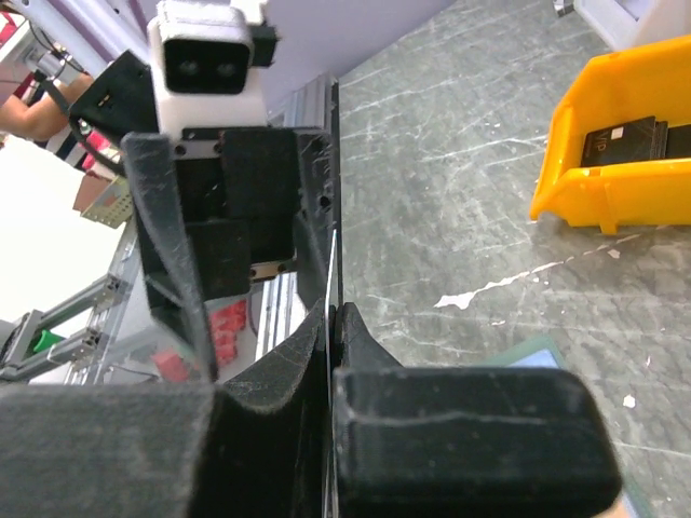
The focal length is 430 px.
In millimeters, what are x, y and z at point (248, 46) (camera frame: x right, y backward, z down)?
(-51, -206, -102)

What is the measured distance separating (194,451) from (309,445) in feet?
0.12

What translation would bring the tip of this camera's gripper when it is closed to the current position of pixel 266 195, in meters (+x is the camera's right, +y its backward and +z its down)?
(-0.046, -0.089, -0.051)

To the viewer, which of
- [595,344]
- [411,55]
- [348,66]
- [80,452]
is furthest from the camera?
[348,66]

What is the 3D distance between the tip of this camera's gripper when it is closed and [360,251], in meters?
0.34

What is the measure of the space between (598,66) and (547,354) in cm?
22.8

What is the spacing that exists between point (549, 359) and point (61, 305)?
0.97m

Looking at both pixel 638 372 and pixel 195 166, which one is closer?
pixel 195 166

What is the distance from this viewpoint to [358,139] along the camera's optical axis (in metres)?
0.61

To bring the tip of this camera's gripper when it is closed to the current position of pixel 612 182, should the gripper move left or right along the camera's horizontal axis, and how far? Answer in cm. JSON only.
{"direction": "right", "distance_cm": 17.6}

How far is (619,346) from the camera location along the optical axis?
292 millimetres

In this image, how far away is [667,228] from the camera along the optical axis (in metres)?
0.31

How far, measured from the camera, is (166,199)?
0.665ft

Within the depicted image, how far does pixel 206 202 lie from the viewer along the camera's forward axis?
23.3cm

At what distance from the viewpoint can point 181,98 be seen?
0.731 ft

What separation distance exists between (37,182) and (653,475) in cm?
229.6

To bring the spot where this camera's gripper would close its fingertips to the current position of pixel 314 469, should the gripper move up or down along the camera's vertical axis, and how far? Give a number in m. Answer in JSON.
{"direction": "down", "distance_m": 0.018}

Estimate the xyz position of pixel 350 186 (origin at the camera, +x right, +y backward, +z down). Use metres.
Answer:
(-0.004, -0.567, -0.093)

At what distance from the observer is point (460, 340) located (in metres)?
0.36

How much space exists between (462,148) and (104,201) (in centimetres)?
84.0

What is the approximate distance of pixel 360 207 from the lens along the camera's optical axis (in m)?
0.53

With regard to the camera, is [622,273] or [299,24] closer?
[622,273]

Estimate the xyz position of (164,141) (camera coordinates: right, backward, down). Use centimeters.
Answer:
(-9.3, -20.7, -5.6)

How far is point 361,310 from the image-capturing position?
44.5cm

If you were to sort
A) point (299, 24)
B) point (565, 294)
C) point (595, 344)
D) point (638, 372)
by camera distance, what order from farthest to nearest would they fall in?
point (299, 24) > point (565, 294) > point (595, 344) > point (638, 372)

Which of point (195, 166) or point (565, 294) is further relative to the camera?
point (565, 294)

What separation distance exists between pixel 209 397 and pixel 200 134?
21.9cm
